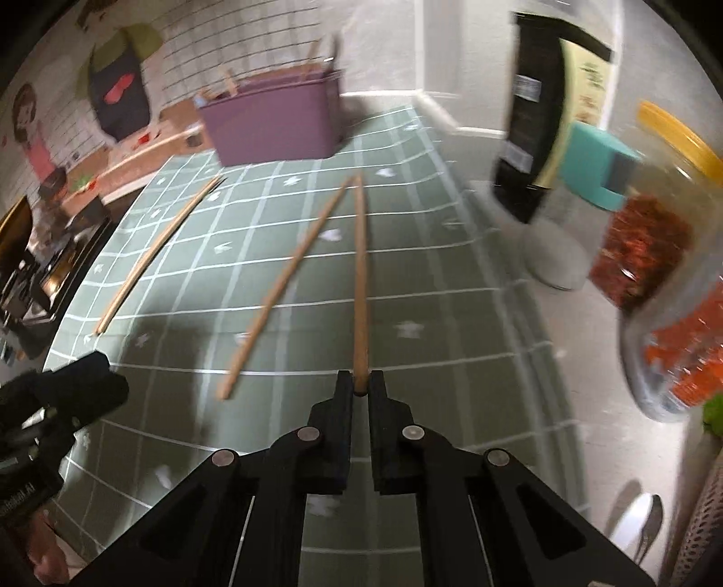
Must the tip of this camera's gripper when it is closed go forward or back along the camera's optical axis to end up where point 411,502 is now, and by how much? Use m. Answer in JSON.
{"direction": "back", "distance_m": 0.024}

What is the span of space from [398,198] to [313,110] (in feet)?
0.490

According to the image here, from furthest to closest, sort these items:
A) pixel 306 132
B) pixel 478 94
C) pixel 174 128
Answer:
pixel 174 128 > pixel 306 132 > pixel 478 94

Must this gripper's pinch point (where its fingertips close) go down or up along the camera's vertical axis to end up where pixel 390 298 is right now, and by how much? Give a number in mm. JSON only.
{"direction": "up", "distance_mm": 42}

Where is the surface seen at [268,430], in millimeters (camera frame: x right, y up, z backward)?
(-49, -66, -132)

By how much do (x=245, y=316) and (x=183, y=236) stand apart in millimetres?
149

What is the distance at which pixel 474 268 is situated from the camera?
0.180 meters

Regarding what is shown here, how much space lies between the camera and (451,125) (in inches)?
9.24

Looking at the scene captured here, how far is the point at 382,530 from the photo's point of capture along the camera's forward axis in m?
0.098

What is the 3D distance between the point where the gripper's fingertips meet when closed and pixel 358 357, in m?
0.015

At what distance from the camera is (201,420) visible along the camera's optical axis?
0.442 ft

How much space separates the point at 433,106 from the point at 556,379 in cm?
34.1

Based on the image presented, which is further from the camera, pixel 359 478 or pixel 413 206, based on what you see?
pixel 413 206

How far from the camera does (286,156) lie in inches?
12.14

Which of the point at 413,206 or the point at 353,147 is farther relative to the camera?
the point at 353,147

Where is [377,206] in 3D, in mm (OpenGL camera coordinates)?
(15, 89, -236)

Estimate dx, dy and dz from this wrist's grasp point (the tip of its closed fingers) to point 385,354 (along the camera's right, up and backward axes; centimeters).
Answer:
(1.3, 1.0, -2.2)

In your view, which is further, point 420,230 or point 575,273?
point 420,230

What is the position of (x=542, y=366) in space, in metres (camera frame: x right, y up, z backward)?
(0.102, -0.034, -0.128)

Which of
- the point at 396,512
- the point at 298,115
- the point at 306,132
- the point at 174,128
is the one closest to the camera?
the point at 396,512

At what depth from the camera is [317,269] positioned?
0.643ft

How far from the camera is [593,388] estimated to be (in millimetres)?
127

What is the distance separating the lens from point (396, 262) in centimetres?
19.3

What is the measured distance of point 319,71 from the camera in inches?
10.49

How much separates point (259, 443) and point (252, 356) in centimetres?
5.3

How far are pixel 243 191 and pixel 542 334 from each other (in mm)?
311
